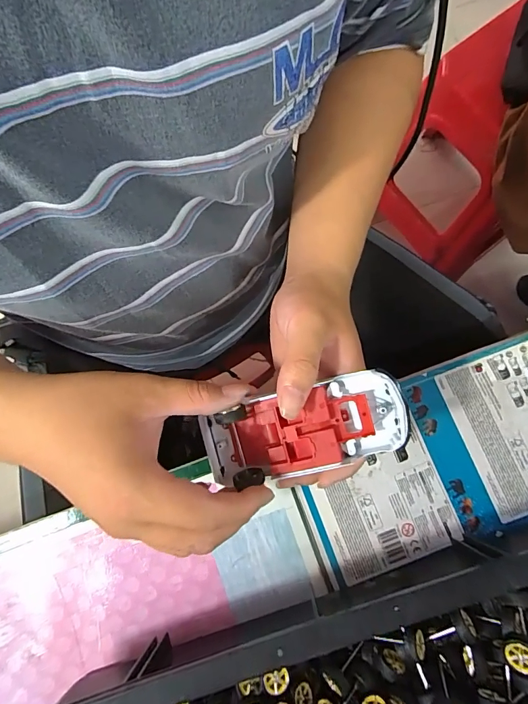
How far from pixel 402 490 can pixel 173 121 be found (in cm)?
31.9

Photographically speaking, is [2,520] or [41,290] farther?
[2,520]

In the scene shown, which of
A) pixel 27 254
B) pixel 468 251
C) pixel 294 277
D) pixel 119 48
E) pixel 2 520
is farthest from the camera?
pixel 2 520

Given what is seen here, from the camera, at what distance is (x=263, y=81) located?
0.194 meters

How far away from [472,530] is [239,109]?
35.8 centimetres

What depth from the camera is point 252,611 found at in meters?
0.320

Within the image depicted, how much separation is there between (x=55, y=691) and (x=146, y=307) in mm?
315

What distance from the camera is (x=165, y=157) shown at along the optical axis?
20.9 centimetres

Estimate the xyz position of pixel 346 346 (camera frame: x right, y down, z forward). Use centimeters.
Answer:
(5.4, -0.4, 25.4)

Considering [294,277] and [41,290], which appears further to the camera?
[294,277]

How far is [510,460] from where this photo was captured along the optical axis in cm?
33.7

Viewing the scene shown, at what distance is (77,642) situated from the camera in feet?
1.040

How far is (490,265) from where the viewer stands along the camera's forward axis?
45.51 inches

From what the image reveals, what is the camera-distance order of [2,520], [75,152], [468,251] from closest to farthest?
[75,152] < [468,251] < [2,520]

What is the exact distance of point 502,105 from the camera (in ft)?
2.213

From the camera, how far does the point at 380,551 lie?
32.7cm

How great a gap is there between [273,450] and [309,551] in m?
0.135

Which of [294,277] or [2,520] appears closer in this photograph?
[294,277]

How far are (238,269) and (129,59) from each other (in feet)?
0.597

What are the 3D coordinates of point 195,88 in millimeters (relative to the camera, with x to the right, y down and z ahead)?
(-31, -120, 177)

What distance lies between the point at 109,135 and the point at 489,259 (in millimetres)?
1239

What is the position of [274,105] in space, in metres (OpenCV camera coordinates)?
(0.006, -0.132, 0.209)

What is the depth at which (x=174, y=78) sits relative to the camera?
16.9cm
